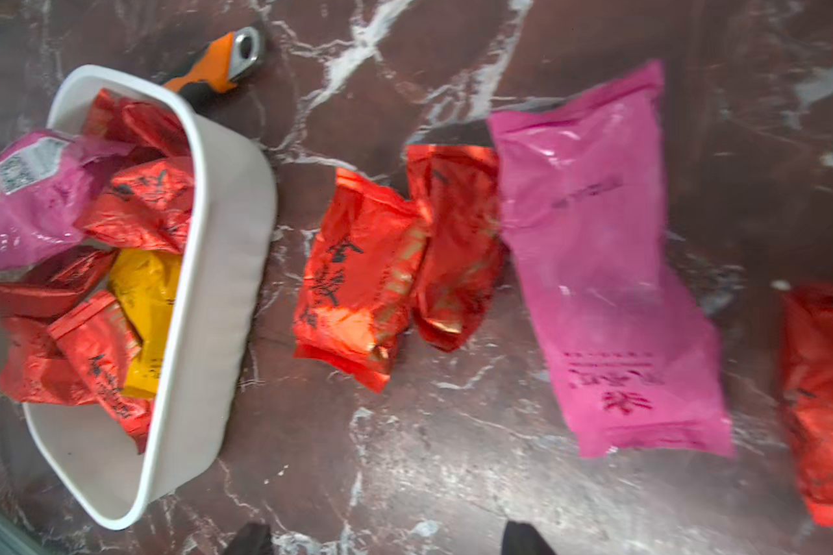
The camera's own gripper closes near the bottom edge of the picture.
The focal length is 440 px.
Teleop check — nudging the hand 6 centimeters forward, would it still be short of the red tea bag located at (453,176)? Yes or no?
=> Yes
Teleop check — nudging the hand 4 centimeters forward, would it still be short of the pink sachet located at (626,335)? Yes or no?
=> Yes
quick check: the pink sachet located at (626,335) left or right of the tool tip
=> right
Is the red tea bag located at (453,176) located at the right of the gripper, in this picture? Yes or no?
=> Yes
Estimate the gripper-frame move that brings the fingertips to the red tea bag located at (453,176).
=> Right 2.8 centimeters, up 4.8 centimeters, forward 12.3 centimeters
